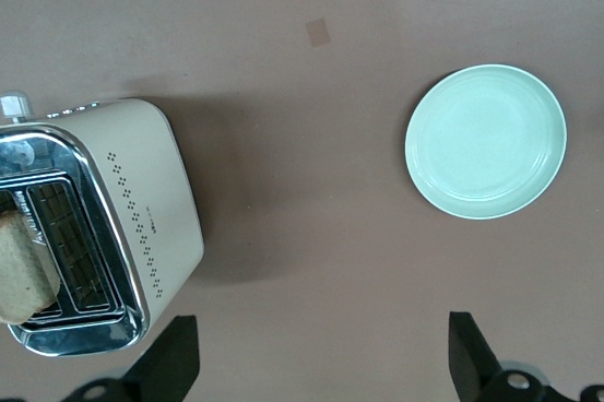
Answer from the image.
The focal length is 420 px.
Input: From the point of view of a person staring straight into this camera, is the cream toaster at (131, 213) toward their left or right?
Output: right
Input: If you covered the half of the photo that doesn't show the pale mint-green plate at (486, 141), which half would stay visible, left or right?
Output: right
